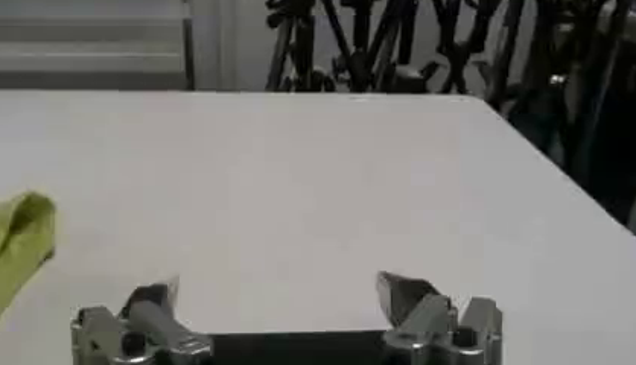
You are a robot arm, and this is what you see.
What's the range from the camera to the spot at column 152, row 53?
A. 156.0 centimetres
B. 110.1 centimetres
B
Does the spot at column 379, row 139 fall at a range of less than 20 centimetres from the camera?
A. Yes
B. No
B
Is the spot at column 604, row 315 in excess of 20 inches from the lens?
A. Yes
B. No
B
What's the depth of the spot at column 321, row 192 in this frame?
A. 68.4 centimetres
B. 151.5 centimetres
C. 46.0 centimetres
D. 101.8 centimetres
C
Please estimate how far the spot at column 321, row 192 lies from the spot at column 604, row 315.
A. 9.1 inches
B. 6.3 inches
A
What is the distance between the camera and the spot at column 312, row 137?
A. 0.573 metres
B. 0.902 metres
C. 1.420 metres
A
